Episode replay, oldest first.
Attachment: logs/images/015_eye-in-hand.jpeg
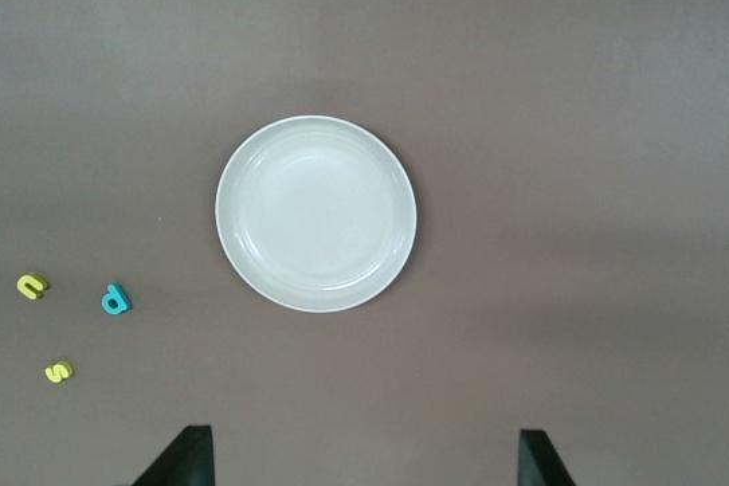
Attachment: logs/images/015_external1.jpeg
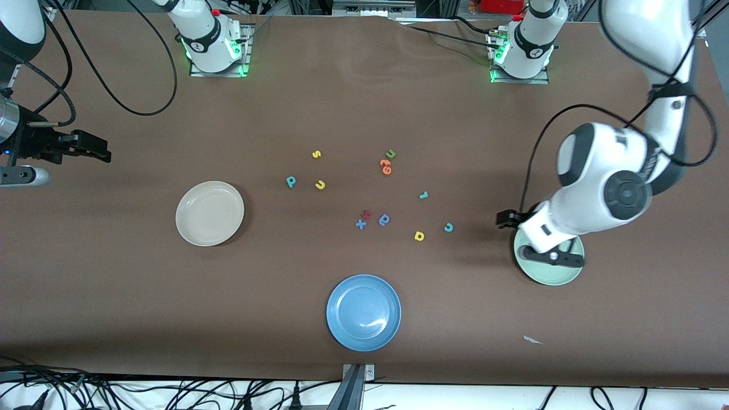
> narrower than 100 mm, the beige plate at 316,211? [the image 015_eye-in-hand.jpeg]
No
